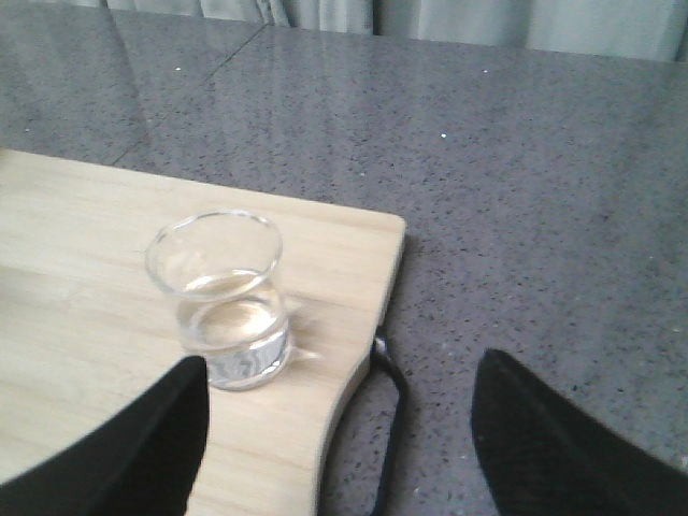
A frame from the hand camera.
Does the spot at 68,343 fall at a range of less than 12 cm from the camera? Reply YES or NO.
NO
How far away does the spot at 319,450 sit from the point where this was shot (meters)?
0.196 m
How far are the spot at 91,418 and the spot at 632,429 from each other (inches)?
8.6 in
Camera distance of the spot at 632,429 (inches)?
8.7 in
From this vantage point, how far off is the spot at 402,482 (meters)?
0.206 m
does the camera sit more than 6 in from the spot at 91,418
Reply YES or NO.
YES
